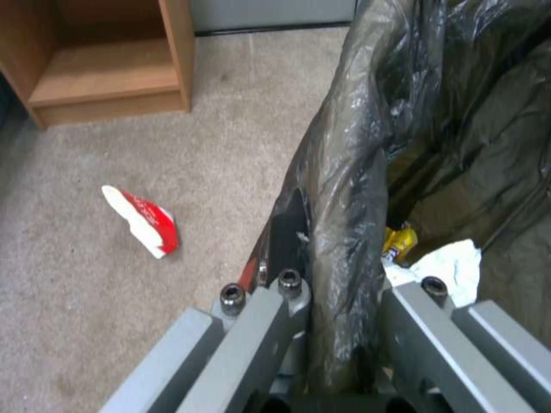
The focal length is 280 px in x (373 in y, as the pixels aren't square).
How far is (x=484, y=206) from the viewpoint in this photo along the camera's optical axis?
0.739 ft

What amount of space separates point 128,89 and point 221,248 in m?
0.418

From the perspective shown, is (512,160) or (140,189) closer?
(512,160)

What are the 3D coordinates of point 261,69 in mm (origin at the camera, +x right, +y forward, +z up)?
(-45, 861, 328)

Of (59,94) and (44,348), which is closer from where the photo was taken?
(44,348)

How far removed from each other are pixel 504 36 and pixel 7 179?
3.019 feet

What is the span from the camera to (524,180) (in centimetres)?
20.5

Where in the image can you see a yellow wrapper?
(399,244)

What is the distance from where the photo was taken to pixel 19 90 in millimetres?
660

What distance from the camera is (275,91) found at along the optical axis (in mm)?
811

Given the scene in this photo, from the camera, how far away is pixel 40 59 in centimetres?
73.5

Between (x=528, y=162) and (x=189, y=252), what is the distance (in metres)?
0.520

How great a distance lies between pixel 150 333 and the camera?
0.492m

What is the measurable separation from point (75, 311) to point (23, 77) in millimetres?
481

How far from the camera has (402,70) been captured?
0.126 metres

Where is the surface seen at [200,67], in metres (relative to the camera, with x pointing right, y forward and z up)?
(-0.238, 0.870, 0.336)

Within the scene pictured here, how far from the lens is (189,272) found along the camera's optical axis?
548 millimetres

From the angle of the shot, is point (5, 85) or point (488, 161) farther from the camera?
point (5, 85)
